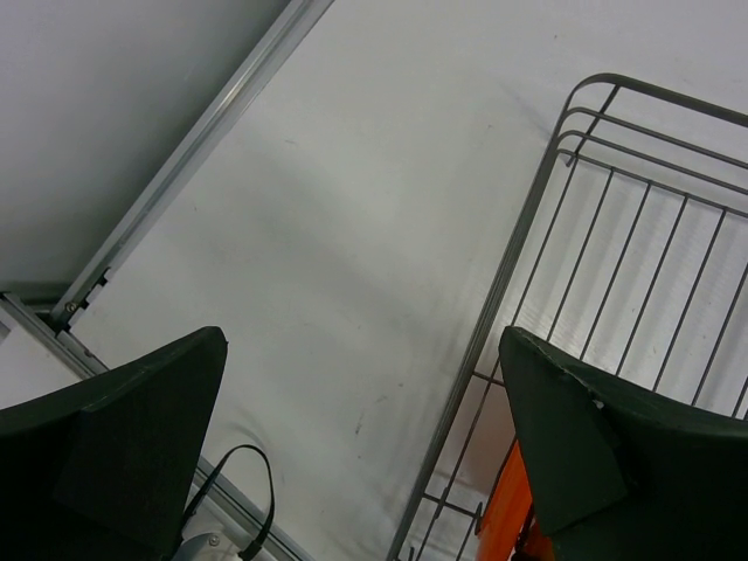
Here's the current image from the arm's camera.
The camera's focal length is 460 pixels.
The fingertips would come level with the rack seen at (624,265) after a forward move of 6.6 inches.
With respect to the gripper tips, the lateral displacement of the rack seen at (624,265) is 8.3 inches to the right.
